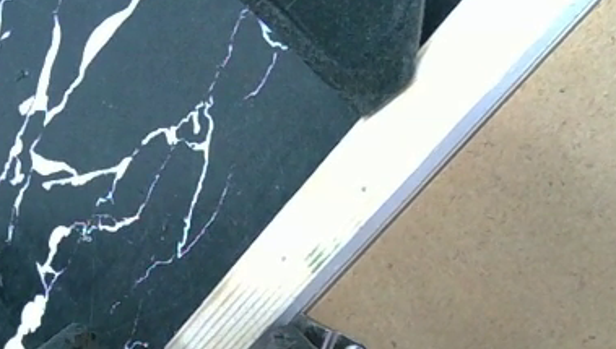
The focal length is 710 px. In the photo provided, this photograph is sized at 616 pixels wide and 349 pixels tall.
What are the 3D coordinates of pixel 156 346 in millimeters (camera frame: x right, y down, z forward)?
(-40, 46, 181)

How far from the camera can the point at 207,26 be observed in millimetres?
186

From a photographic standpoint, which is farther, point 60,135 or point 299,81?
point 60,135

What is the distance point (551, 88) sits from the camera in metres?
0.133

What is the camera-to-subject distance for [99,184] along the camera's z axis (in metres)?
0.199

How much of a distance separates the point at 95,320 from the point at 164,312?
0.026 metres

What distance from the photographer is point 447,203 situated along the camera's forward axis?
0.457ft

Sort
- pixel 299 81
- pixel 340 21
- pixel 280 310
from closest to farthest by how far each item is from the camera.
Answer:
1. pixel 340 21
2. pixel 280 310
3. pixel 299 81

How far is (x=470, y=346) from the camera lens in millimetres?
134

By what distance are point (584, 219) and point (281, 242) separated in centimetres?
5.8

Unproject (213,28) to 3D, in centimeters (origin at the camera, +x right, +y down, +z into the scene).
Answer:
(-2.5, -3.7, 18.5)

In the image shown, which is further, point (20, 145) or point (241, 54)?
point (20, 145)

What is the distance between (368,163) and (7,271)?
13.4 centimetres

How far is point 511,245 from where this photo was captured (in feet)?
0.436

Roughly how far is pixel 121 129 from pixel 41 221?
4.2 centimetres

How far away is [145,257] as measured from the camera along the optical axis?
187 millimetres

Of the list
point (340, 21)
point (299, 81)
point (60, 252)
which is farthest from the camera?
point (60, 252)

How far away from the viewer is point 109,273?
0.633ft

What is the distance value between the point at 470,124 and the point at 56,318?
134 mm

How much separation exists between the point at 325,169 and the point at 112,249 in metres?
0.077

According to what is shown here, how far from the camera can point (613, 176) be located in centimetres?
12.7

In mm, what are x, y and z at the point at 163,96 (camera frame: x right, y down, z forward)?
(-39, -21, 190)
